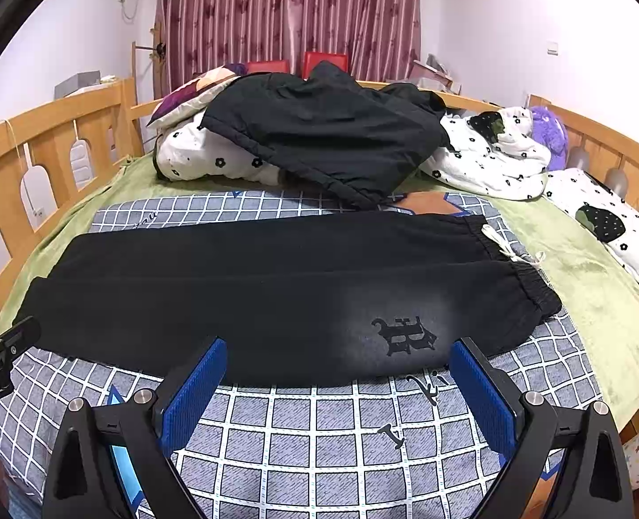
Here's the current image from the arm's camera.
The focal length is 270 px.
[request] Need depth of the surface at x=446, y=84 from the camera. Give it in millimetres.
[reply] 1703 millimetres
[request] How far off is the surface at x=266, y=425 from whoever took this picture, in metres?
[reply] 0.23 metres
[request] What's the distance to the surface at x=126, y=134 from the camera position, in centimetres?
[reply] 87 centimetres
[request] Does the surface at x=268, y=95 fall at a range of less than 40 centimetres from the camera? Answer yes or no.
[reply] No
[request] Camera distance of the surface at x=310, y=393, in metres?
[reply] 0.26 metres
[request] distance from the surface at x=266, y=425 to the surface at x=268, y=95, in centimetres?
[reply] 64 centimetres
